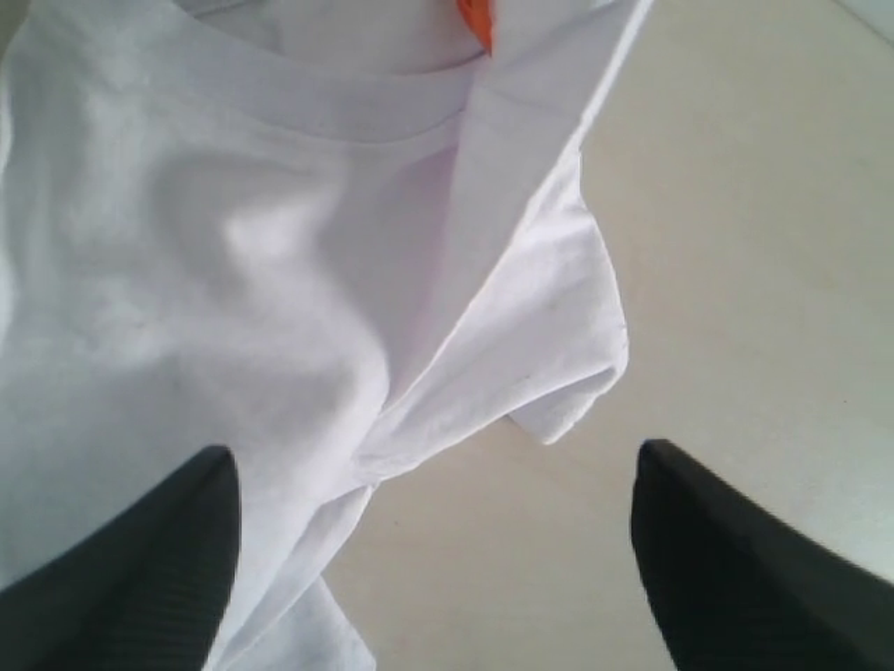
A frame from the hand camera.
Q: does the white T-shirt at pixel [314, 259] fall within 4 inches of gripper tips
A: no
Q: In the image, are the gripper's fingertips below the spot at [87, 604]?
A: no
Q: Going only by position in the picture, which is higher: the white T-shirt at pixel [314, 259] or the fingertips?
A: the white T-shirt at pixel [314, 259]
